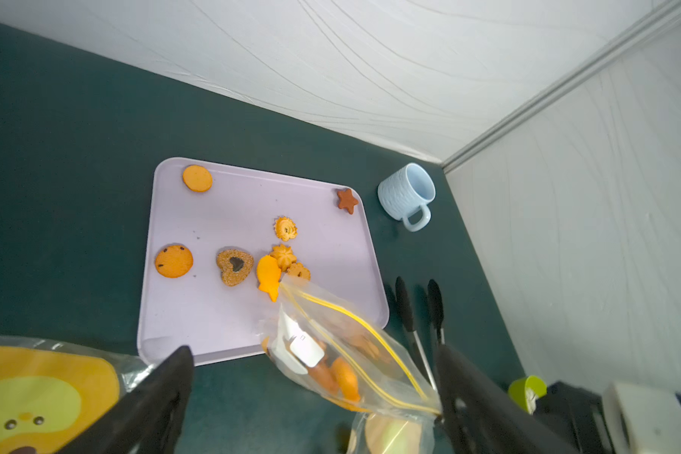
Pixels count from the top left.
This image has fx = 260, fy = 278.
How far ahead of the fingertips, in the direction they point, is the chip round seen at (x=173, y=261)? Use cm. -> 20.3cm
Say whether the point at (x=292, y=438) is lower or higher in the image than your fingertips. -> Lower
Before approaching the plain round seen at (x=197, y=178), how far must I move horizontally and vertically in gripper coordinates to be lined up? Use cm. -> Left 17.5cm and down 3.5cm
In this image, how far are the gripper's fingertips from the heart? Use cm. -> 28.6cm
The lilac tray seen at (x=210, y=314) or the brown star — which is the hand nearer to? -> The lilac tray
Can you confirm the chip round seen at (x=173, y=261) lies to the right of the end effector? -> No
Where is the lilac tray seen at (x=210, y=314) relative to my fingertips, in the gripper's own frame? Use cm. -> Left 13.1cm, down 16.1cm and forward 17.6cm
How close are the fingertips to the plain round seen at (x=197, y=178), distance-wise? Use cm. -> 35.4cm
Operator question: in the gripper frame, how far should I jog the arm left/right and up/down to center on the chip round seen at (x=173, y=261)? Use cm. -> Left 17.8cm and down 10.3cm
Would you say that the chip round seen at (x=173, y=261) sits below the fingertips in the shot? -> No
